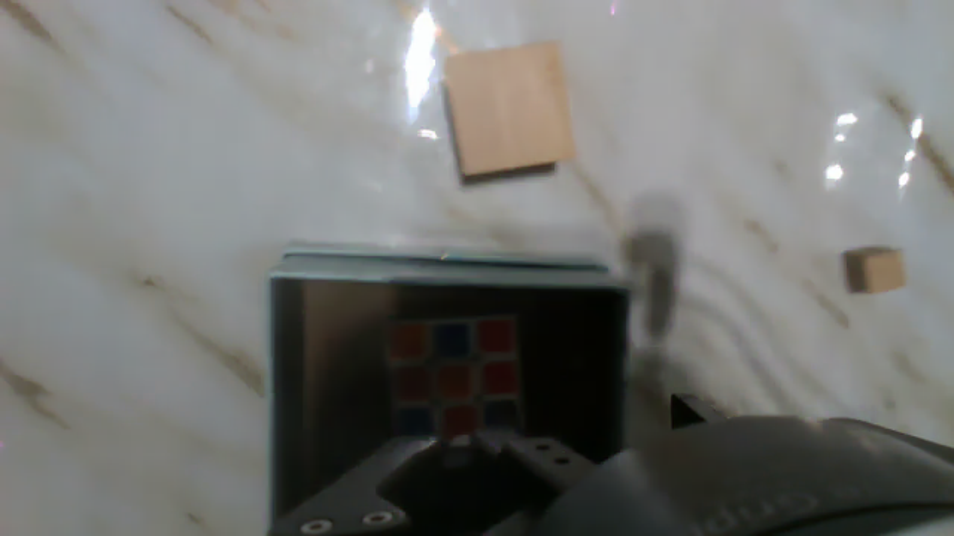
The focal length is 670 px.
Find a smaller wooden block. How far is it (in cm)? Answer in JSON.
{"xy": [872, 262], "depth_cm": 34.1}
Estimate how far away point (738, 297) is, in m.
0.357
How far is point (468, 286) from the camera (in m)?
0.279
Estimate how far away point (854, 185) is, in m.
0.353
